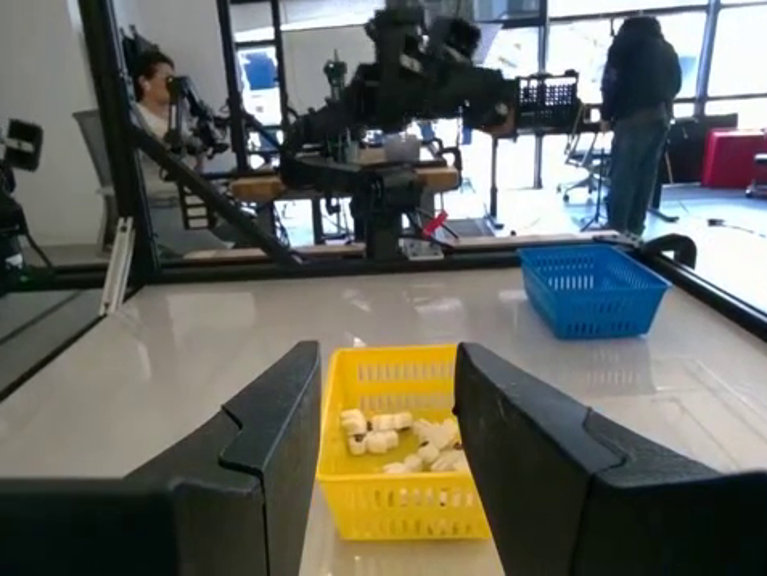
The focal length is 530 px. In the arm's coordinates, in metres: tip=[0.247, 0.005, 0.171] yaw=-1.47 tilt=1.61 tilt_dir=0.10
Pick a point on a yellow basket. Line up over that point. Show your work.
Yellow basket: pixel (391, 506)
Going straight down, the gripper lands: below the picture
Offset right in the picture ≈ 0.004 m
Offset up in the picture ≈ 0.147 m
Picture right, in the arm's axes = (cos(yaw), sin(yaw)) = (cos(-1.47), sin(-1.47)) = (0.101, -0.995)
Picture up, in the arm's axes = (-sin(yaw), cos(yaw)) = (0.995, 0.101)
Move = offset right * picture right + offset up * picture up = 0.004 * (0.101, -0.995) + 0.147 * (0.995, 0.101) = (0.147, 0.011) m
Target = tip + move = (0.247, 0.005) + (0.147, 0.011) = (0.394, 0.016) m
Length of the move = sqrt(0.147^2 + 0.011^2) = 0.147 m
Lined up before moving (within 0.02 m)? 0.147 >= 0.02, so no
